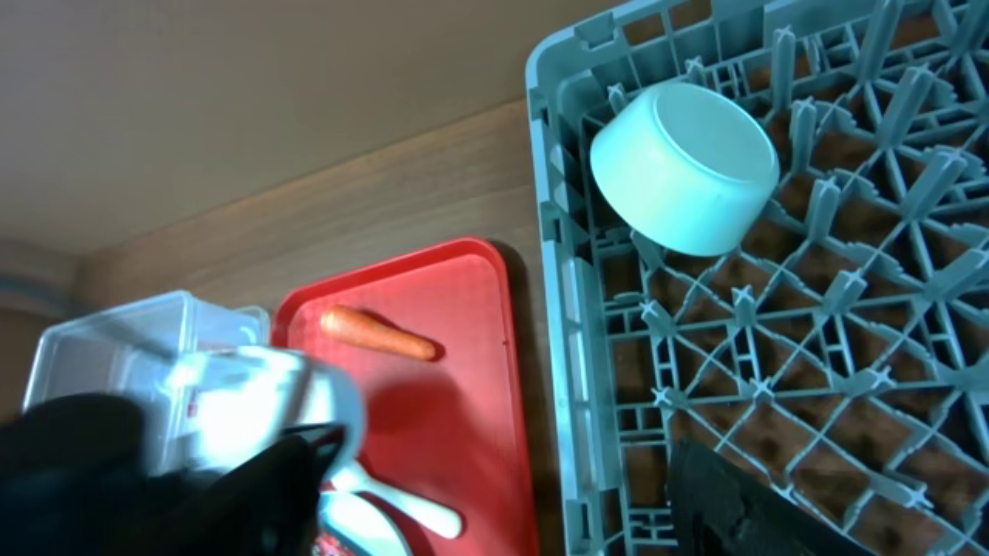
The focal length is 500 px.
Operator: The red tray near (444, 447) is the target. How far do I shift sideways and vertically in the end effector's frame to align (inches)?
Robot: 1.6 inches left, 9.8 inches down
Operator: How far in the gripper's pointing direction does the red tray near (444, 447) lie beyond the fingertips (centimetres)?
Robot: 26.7 centimetres
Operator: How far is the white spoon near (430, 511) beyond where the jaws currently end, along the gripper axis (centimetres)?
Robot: 23.0 centimetres
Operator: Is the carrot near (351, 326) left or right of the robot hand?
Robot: left
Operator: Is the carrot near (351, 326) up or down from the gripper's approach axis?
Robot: down
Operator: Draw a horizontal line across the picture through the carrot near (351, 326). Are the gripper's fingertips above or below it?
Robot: below
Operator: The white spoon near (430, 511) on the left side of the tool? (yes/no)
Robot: yes
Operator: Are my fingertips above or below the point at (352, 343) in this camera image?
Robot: below
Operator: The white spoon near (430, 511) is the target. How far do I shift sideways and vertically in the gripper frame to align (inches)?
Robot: 2.0 inches left, 11.2 inches down
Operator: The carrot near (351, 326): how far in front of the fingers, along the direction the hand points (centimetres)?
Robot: 34.8 centimetres
